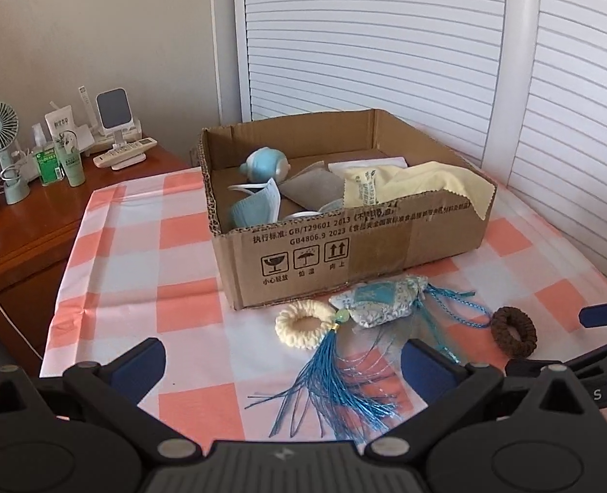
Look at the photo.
Query: What's the camera's distance to the yellow cloth seen at <439, 185>, in cm? Roughly is fine.
Result: 28 centimetres
Query: How far away does the cardboard box seen at <336, 260> sit from the point where this was shot, in cm? Roughly is fine.
Result: 28 centimetres
Query: For this image, determine the depth of the face mask seen at <256, 207>. Answer in cm. Roughly is fine.
Result: 32 centimetres
Query: Compute the depth of point <147, 223> in camera coordinates. Answer in cm. Roughly is fine.
Result: 38 centimetres
